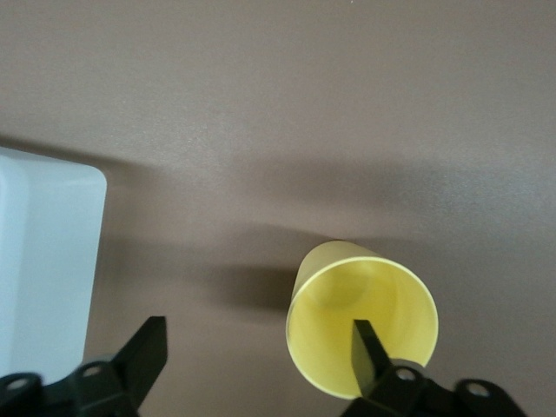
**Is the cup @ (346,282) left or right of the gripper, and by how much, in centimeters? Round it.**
6 cm right

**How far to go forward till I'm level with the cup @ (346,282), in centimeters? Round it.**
~8 cm

